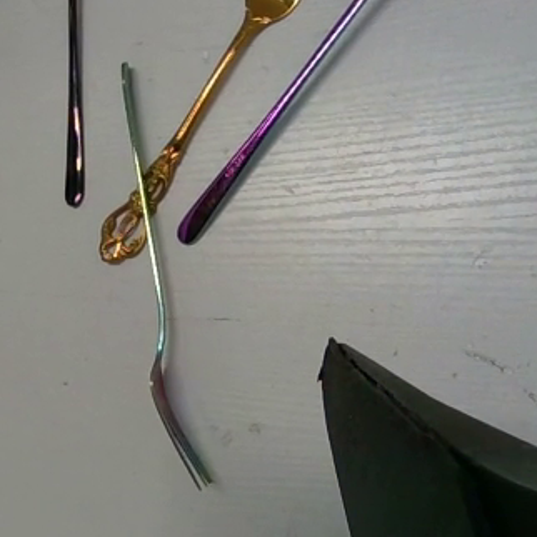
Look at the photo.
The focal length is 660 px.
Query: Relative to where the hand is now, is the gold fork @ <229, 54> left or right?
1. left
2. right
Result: 2
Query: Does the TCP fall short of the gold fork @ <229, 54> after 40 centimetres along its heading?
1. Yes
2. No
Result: 2
